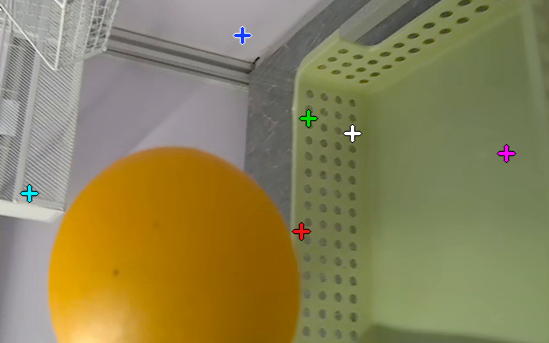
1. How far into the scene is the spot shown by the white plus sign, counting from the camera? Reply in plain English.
The camera's distance to the spot shown by the white plus sign comes out to 463 millimetres.
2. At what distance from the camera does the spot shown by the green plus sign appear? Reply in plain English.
The spot shown by the green plus sign sits 444 millimetres from the camera.
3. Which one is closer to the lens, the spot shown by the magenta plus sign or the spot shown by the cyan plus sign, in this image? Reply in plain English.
Of the spot shown by the magenta plus sign and the spot shown by the cyan plus sign, the shallower in depth is the spot shown by the magenta plus sign.
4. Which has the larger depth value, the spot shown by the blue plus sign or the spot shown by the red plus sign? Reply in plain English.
From the camera's viewpoint, the farther of the spot shown by the blue plus sign and the spot shown by the red plus sign is the spot shown by the blue plus sign.
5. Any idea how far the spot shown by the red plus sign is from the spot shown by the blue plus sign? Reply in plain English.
Between the spot shown by the red plus sign and the spot shown by the blue plus sign, the distance is 393 millimetres.
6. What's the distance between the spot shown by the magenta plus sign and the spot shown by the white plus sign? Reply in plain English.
Measured in 3D, the distance from the spot shown by the magenta plus sign to the spot shown by the white plus sign is 140 millimetres.
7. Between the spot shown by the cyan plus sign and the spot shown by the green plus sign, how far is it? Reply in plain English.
The Euclidean distance from the spot shown by the green plus sign to the spot shown by the cyan plus sign measures 308 millimetres.
